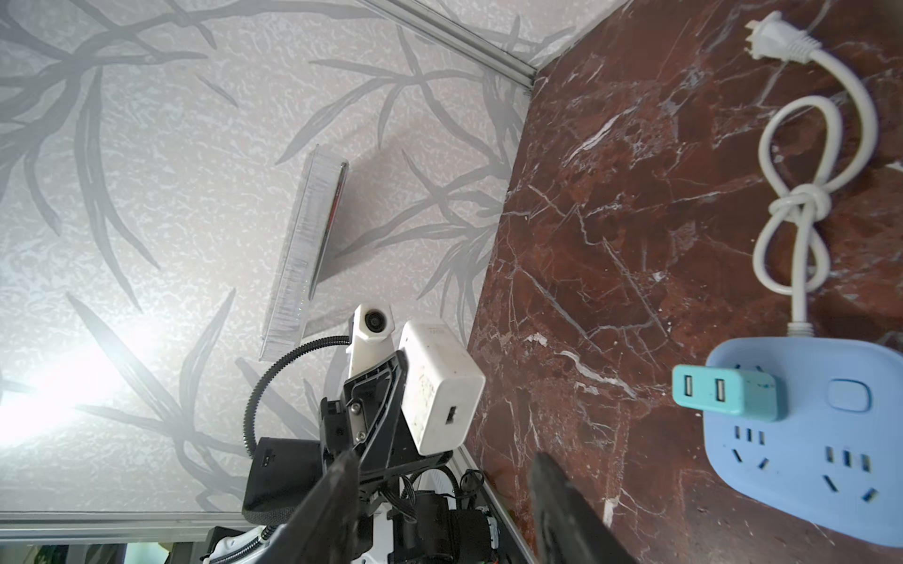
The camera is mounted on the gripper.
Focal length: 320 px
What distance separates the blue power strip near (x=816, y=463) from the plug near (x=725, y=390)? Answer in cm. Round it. About 6 cm.
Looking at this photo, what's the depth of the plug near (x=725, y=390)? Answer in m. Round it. About 0.19 m.
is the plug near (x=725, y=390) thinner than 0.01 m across No.
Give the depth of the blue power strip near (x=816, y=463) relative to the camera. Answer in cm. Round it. About 18 cm.
